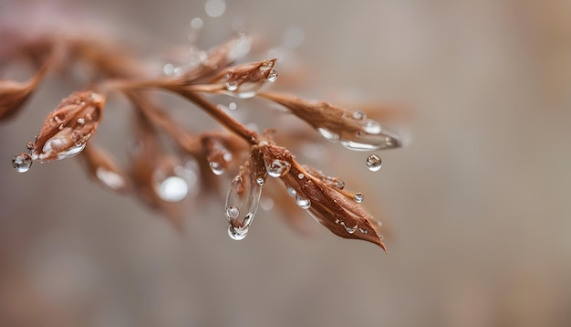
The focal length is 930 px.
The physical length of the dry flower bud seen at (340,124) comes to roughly 0.011 m.
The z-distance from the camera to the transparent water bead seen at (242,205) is 0.066 m.
